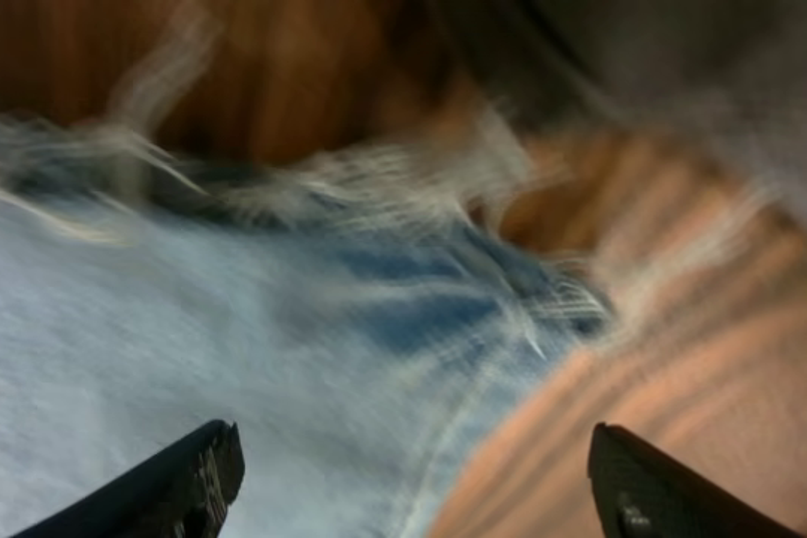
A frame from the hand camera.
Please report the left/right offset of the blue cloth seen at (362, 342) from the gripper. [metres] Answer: 0.012 m left
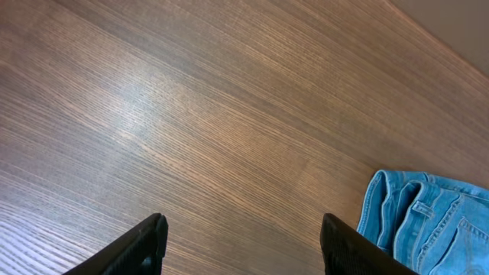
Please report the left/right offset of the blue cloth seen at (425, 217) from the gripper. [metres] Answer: 0.268 m right
